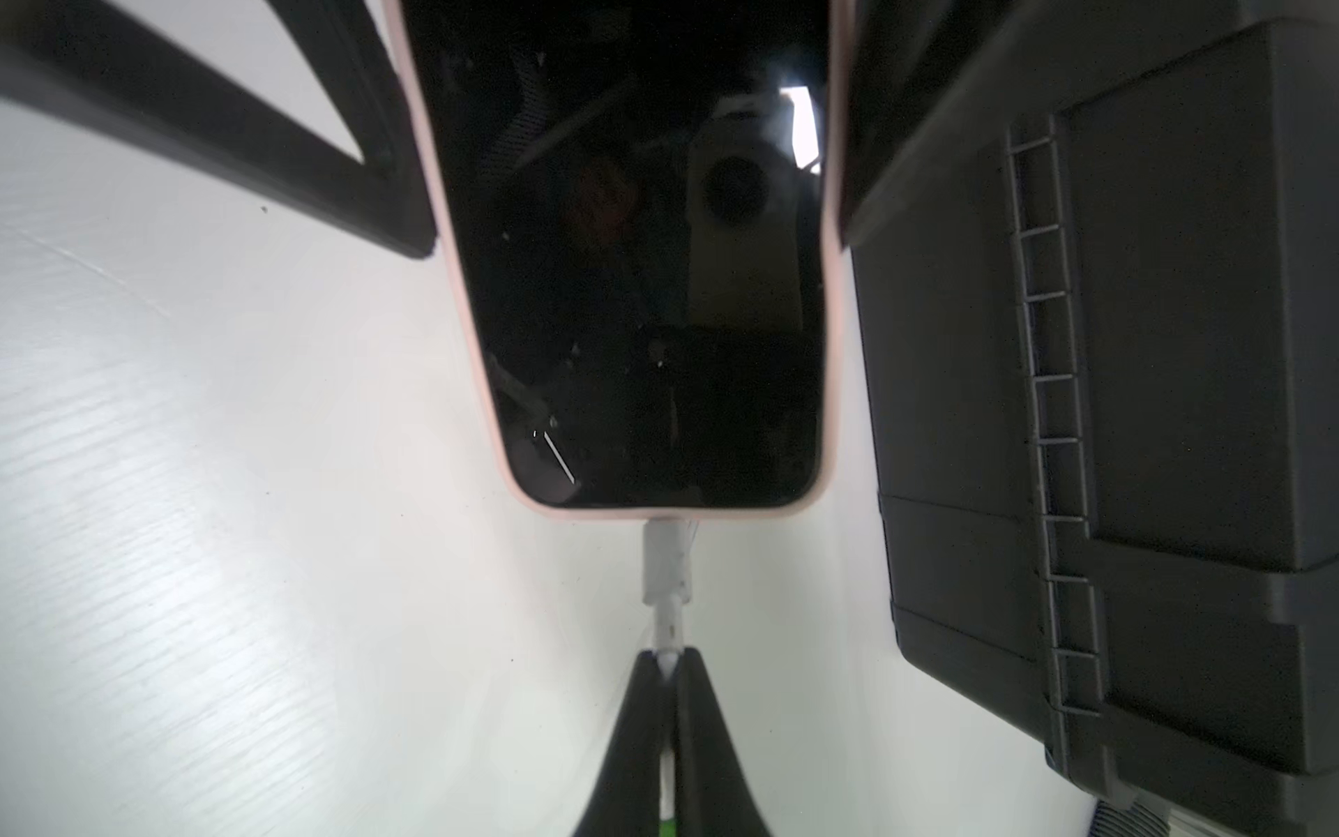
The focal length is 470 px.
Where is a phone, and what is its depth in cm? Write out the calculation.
Pixel: (630, 137)
Opposite edges: (445, 258), (838, 258)
Apparent size = 838 - 445 = 393 px
Real size ~ 6.8 cm
Distance = focal length * real size / apparent size = 470 * 6.8 / 393 = 8.1 cm
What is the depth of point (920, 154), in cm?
6.6
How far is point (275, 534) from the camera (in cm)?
16.1
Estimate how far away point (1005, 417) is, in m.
0.228
